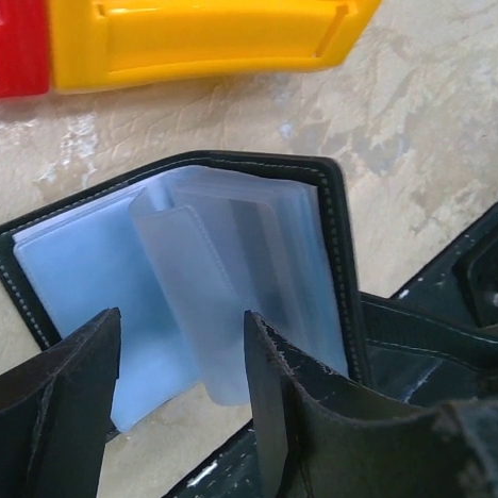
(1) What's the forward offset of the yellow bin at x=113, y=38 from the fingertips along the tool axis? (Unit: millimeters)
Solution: 46 millimeters
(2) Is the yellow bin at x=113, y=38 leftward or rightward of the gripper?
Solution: left
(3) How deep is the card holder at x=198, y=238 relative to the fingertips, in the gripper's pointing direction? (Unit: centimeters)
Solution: 2.1 centimeters
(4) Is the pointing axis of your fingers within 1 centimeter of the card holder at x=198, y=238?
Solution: no
